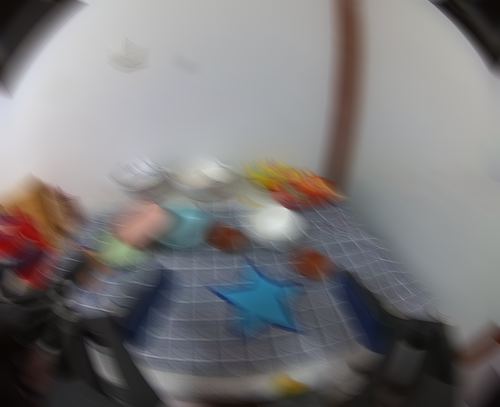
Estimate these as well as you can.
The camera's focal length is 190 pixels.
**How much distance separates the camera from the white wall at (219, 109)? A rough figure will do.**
Roughly 60 cm

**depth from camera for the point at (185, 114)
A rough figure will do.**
Roughly 59 cm

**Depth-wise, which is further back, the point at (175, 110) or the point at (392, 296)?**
The point at (175, 110)

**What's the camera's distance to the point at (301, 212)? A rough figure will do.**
Roughly 55 cm

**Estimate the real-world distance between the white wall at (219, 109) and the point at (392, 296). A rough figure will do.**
Roughly 74 cm

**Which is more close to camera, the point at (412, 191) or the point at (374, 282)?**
The point at (374, 282)

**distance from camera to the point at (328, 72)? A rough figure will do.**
Roughly 55 cm

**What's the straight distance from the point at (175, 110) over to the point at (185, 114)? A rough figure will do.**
Roughly 4 cm

